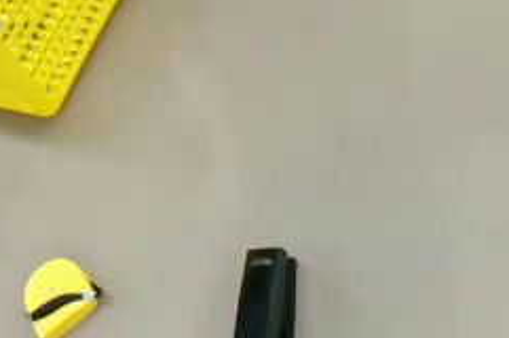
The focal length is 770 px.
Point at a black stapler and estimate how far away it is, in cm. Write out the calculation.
Location: (265, 317)
Edge pixels: (235, 330), (292, 333)
Apparent span = √((292 - 235)² + (333 - 330)²) = 57 px
Actual span ≈ 4.0 cm
Depth = focal length · actual span / apparent span = 770 · 4.0 / 57 = 54.0 cm
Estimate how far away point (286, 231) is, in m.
0.596
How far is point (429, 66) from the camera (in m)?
0.611
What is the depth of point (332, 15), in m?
0.662
